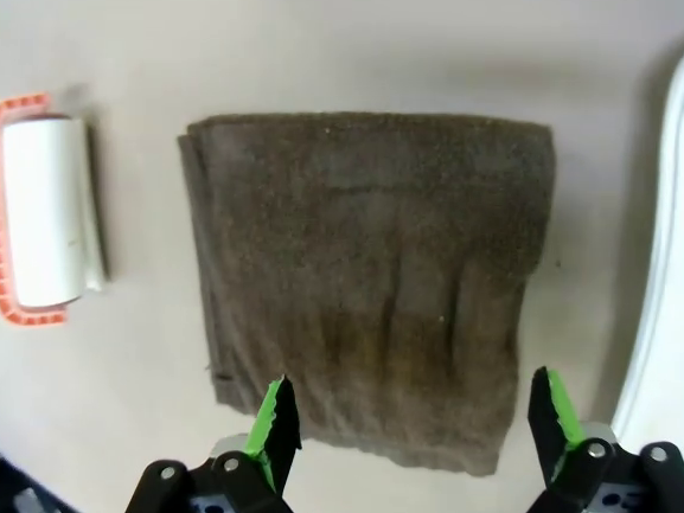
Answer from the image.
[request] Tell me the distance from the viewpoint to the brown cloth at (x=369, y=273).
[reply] 7.2 inches
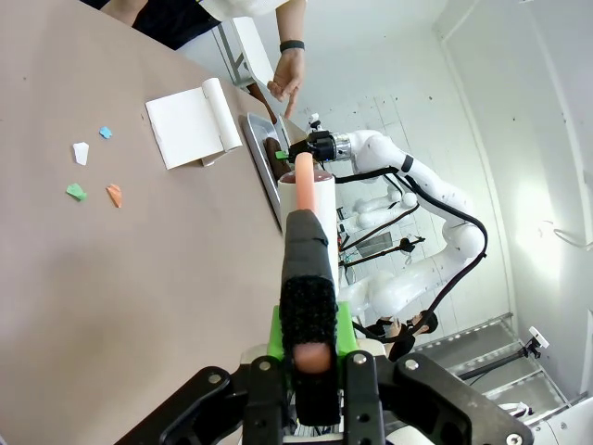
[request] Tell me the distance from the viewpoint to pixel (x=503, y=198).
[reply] 129.3 inches
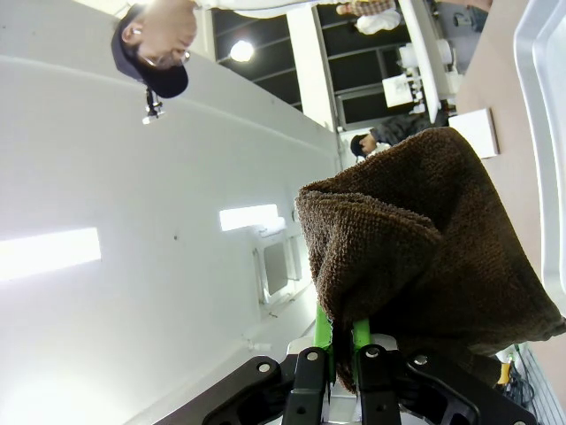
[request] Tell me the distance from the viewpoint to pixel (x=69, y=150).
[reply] 57.7 inches
